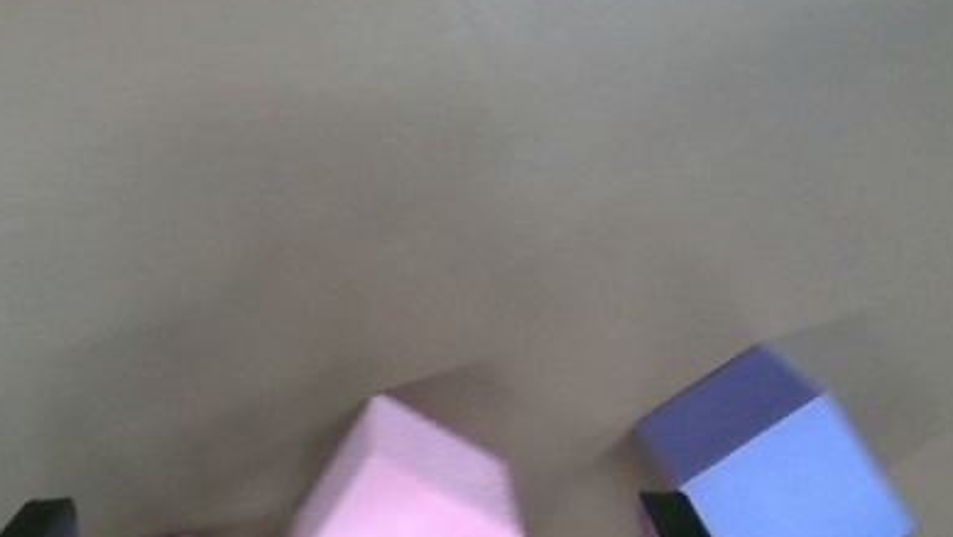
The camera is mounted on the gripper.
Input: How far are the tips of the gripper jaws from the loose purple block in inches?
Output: 8.2 in
